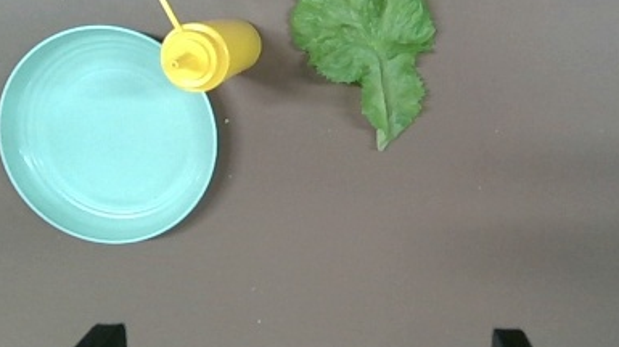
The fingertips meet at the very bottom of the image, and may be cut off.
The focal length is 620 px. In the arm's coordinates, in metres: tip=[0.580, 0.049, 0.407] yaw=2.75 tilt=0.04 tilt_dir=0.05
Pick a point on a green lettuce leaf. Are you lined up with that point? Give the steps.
Green lettuce leaf: pixel (360, 21)
Going straight down, the gripper lands at: (355, 122)
Gap right in the picture ≈ 0.007 m
Gap up in the picture ≈ 0.091 m
Picture right, in the arm's axes = (cos(yaw), sin(yaw)) = (cos(2.75), sin(2.75)) = (-0.924, 0.382)
Picture up, in the arm's axes = (-sin(yaw), cos(yaw)) = (-0.382, -0.924)
Move = gap right × picture right + gap up × picture up = 0.007 × (-0.924, 0.382) + 0.091 × (-0.382, -0.924) = (-0.041, -0.081) m
Goal = tip + move = (0.580, 0.049) + (-0.041, -0.081) = (0.539, -0.032) m
Distance to move = √((-0.041)² + (-0.081)²) = 0.091 m
Lined up (within 0.02 m)? 0.091 ≥ 0.02, so no
